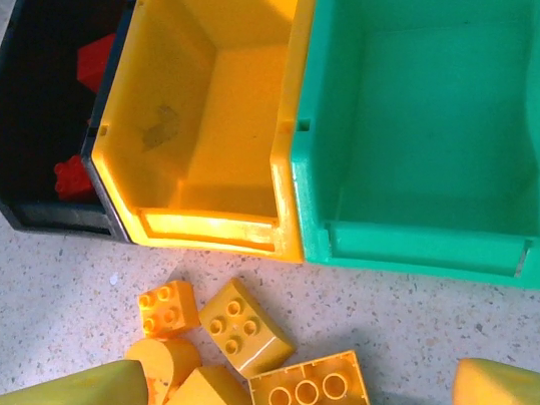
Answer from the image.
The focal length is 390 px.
<question>lateral offset of the yellow bin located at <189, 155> from the gripper fingers, in metres?</question>
<answer>left by 0.079 meters</answer>
<question>Required end-effector translation to the red lego located at <94, 54>, in metres?</question>
<answer>left by 0.165 meters, then up by 0.064 meters, then forward by 0.280 meters</answer>
<question>The yellow brick located at <317, 391>: nearer than 0.09 meters to the end effector's fingertips? Yes or no?</question>
<answer>no</answer>
<question>Would the yellow bin remain out ahead of the end effector after it moves 0.09 meters forward? Yes or no?</question>
<answer>yes</answer>
